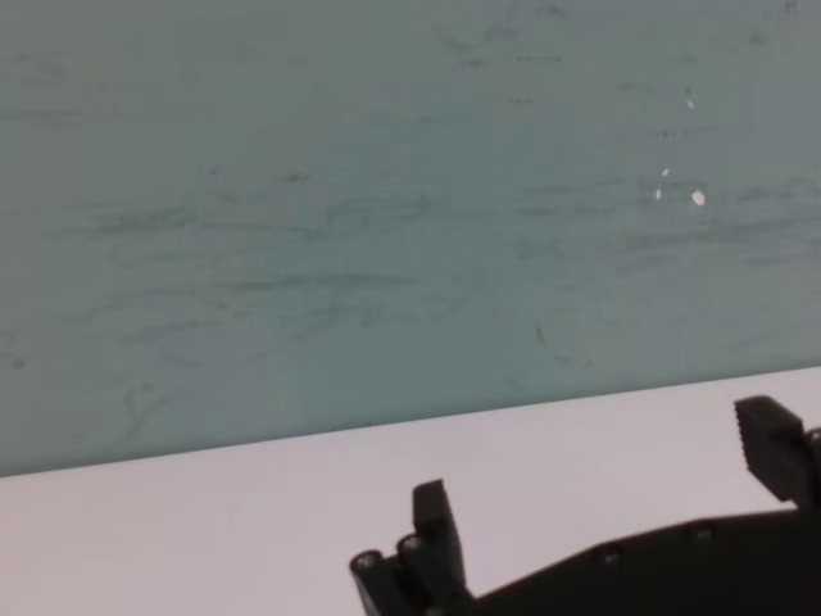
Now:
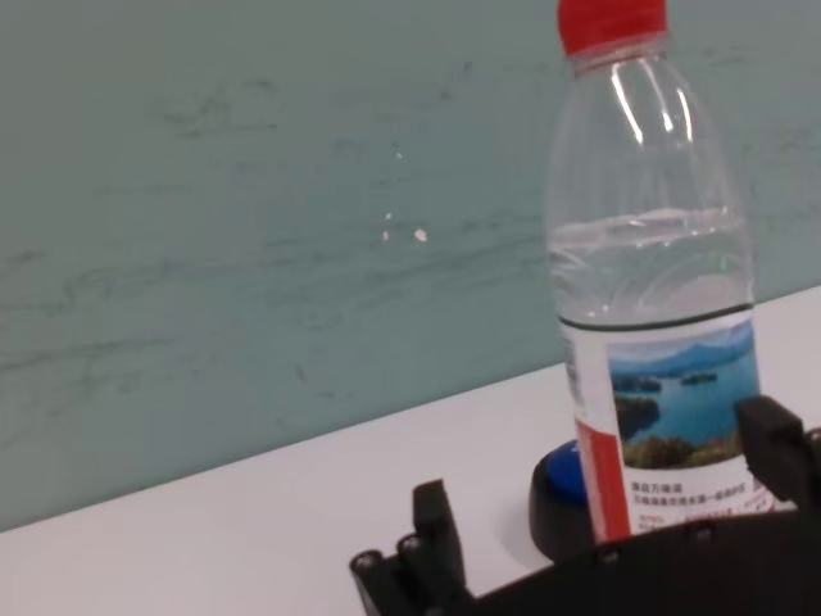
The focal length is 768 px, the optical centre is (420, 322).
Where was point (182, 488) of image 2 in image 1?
[408, 433]
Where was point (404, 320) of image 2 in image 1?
[662, 291]
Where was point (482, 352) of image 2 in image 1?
[745, 339]
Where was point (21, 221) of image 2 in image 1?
[292, 141]
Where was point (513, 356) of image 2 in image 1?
[780, 348]
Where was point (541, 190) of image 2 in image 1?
out of view
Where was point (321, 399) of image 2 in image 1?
[557, 365]
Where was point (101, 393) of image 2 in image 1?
[344, 325]
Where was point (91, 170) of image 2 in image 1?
[366, 94]
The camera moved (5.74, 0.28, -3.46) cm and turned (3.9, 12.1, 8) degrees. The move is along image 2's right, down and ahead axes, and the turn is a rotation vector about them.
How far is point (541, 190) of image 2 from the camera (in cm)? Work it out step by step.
Match in image 1: out of view, so can't triangulate
Estimated depth ≈ 57.8 cm
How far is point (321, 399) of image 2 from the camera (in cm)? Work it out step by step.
Match in image 1: (557, 365)
Lens distortion: small
Corrected for the turn = (557, 365) rotated by (-3.9, -12.1, -8) degrees = (402, 409)
Disparity in x = 402 − 321 = 81 px
Pixels from centre = 402 − 420 = -18 px
Depth = (focal length × move right − pixels from centre × move ahead) / disparity = (768 × 5.74 − (-18) × (-3.46)) / 81 = (4408.32 − 62.28) / 81 = 4346.04 / 81 = 53.7 cm
